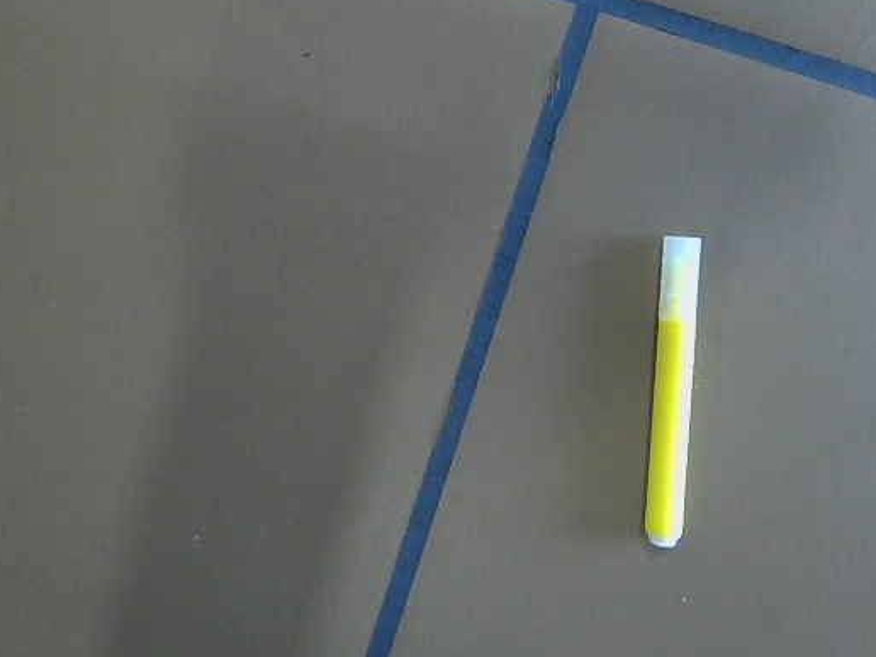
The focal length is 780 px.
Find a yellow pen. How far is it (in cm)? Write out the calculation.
Pixel: (671, 401)
Edges: (662, 547), (682, 236)
Apparent size = sqrt((682 - 662)^2 + (547 - 236)^2) = 312 px
Actual size: about 13.5 cm
Depth = focal length * actual size / apparent size = 780 * 13.5 / 312 = 33.8 cm
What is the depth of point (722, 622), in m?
0.346
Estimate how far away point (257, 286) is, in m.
0.345
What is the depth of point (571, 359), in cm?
34.3
